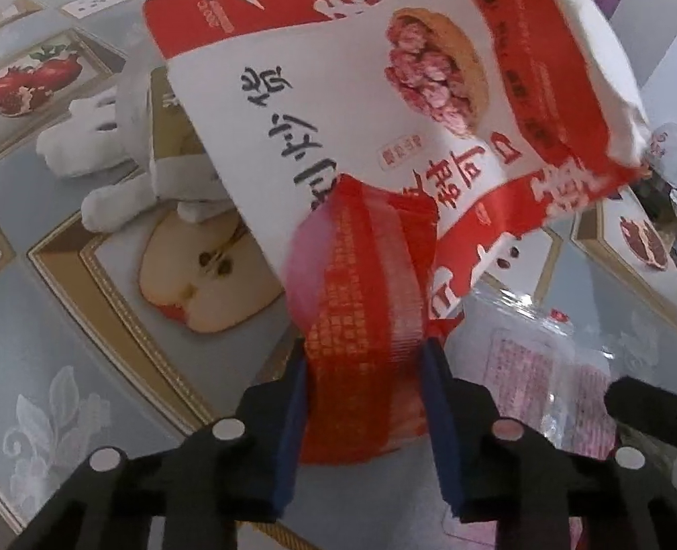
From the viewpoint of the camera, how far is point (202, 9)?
113 mm

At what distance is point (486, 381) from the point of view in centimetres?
15.9

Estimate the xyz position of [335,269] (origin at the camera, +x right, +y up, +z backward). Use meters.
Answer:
(-0.001, 0.002, -0.115)

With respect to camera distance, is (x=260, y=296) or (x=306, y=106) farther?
(x=260, y=296)

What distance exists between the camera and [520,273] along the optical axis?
0.196 meters

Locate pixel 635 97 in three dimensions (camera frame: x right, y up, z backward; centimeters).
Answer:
(10.8, 6.4, -11.1)

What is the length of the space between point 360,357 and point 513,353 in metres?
0.093

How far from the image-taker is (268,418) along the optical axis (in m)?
0.084

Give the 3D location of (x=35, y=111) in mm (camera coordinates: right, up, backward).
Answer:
(-190, 96, -188)

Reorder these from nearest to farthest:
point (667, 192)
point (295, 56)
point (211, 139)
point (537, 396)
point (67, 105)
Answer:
point (211, 139), point (295, 56), point (537, 396), point (67, 105), point (667, 192)

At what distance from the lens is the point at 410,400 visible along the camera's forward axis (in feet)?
0.392

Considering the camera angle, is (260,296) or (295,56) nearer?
(295,56)

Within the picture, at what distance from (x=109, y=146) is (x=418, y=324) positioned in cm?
16.8

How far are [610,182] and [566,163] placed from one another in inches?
0.92

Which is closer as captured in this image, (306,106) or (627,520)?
(627,520)

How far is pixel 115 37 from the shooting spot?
0.246 meters

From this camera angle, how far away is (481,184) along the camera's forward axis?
0.182 metres

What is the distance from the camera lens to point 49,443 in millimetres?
109

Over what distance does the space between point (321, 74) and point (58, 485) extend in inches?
6.90

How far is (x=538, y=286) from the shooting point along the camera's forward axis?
0.635 feet

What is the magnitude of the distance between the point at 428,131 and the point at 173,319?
130 millimetres

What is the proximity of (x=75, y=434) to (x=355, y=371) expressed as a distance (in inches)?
3.97

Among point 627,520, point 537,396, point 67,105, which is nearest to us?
point 627,520
